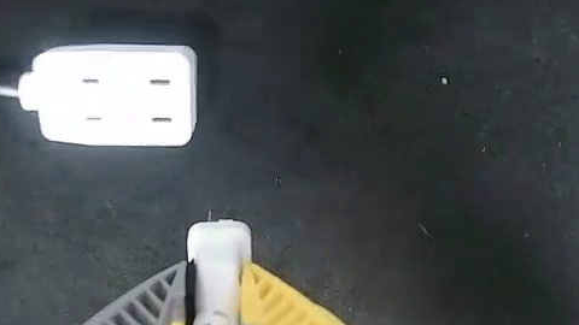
range the white outlet socket block at column 111, row 94 to the white two-prong plug at column 217, row 302 (cm)	8.1
approx. length of the white outlet socket block (cm)	5.9
the white outlet socket block distance from viewpoint (cm)	17.0
width of the white outlet socket block (cm)	3.1
front-most of the white two-prong plug, the black table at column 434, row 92	white two-prong plug
